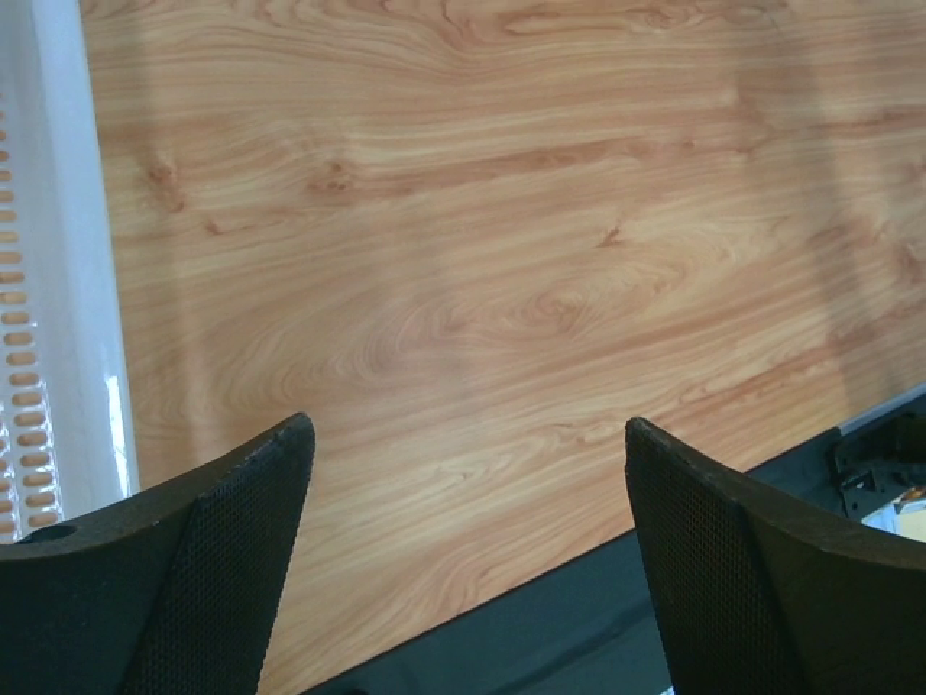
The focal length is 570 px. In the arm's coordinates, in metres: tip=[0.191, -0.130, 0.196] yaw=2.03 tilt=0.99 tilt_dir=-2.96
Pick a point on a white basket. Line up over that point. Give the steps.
White basket: at (65, 430)
Going straight down, the gripper lands at: (343, 408)
Offset right in the image ≈ -0.132 m
Offset up in the image ≈ -0.010 m
Image right, in the arm's axes = (cos(yaw), sin(yaw)) = (cos(2.03), sin(2.03)) = (-0.443, 0.896)
Image up, in the arm's axes = (-sin(yaw), cos(yaw)) = (-0.896, -0.443)
Move = offset right × image right + offset up × image up = -0.132 × (-0.443, 0.896) + (-0.010) × (-0.896, -0.443) = (0.067, -0.114) m
Target = tip + move = (0.191, -0.130) + (0.067, -0.114) = (0.258, -0.244) m
Distance to move = √(0.067² + (-0.114)²) = 0.132 m
Lined up to begin with (within 0.02 m)? 0.132 ≥ 0.02, so no
